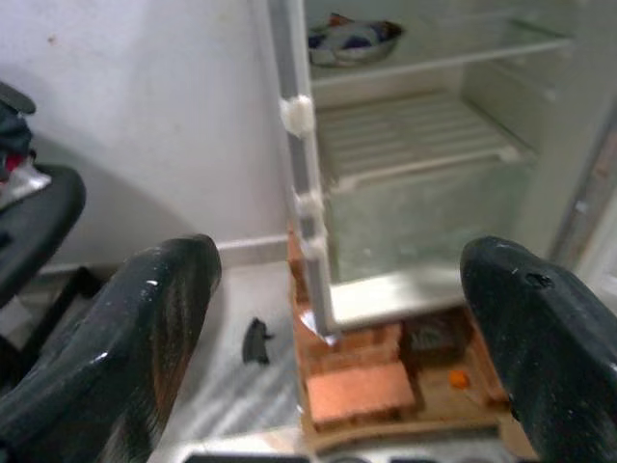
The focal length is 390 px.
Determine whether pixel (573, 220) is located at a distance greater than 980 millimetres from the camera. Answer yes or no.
no
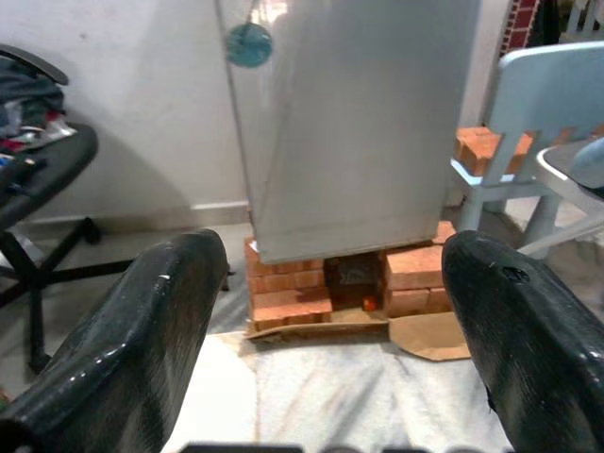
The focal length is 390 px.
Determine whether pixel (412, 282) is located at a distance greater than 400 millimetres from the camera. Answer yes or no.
yes
